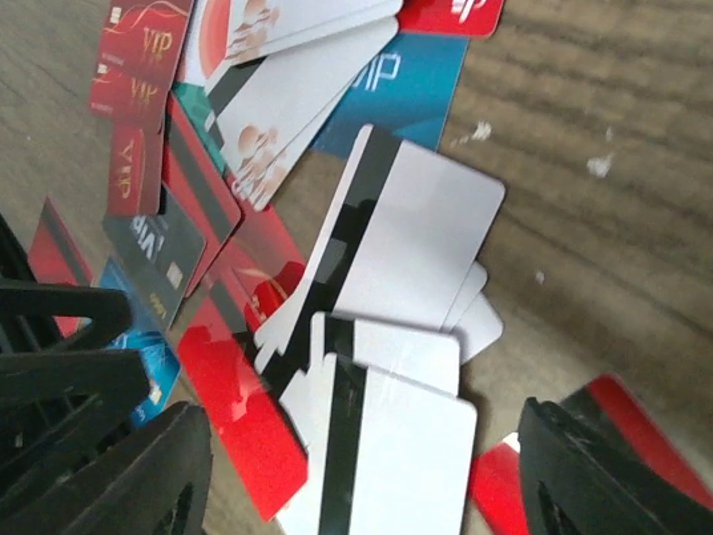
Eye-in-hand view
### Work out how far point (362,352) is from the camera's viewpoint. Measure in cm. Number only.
16.4

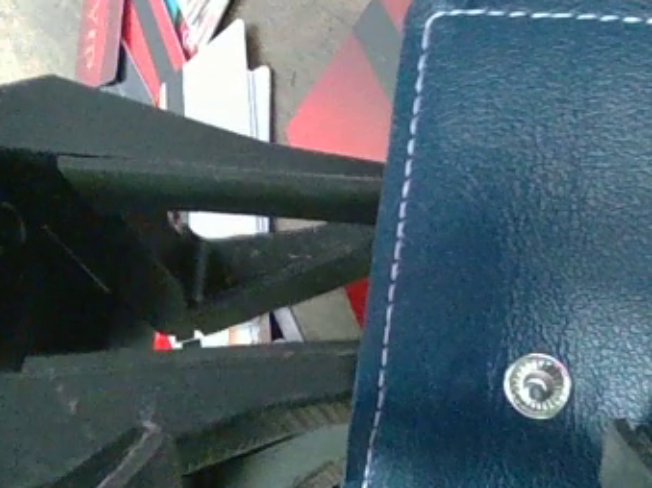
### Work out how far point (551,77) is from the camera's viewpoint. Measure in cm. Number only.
9.3

